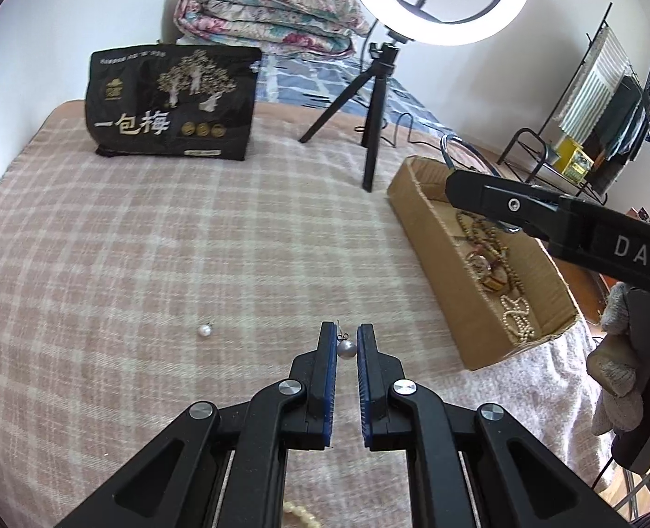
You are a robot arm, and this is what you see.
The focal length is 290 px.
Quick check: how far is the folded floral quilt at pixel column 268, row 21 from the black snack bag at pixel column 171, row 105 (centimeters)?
84.0 centimeters
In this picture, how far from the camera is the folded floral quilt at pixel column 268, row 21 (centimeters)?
74.7 centimeters
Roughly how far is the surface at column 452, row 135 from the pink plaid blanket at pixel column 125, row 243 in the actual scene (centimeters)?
84.4 centimeters
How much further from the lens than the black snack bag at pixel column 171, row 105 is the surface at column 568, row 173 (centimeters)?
124.6 centimeters
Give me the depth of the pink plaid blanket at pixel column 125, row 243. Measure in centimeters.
22.1 centimeters
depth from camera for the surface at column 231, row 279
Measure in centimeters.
23.4 centimeters
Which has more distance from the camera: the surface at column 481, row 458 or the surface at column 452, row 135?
the surface at column 452, row 135
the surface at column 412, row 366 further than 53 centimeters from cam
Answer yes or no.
no
